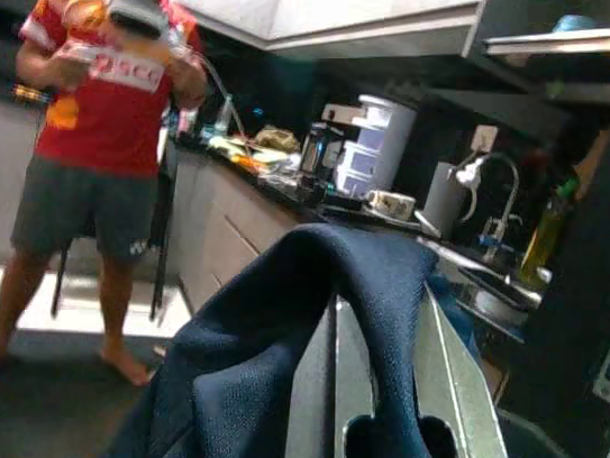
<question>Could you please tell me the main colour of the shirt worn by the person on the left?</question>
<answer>The shirt is mainly red.</answer>
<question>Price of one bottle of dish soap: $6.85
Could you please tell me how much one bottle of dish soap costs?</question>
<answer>$6.85</answer>
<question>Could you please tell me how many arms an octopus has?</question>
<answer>An octopus has eight arms.</answer>
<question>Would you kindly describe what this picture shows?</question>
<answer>A gripper with a dark blue cloth draped over it is in a kitchen, with a cluttered counter and sink on the right and a barefoot person in a red shirt and grey shorts standing on the left.</answer>
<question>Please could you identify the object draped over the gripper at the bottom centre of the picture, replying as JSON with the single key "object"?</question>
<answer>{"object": "cloth"}</answer>
<question>Which has the larger depth value, the blue cloth @ (289, 332) or point (126, 360)? Return JSON.</question>
<answer>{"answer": "point (126, 360)"}</answer>
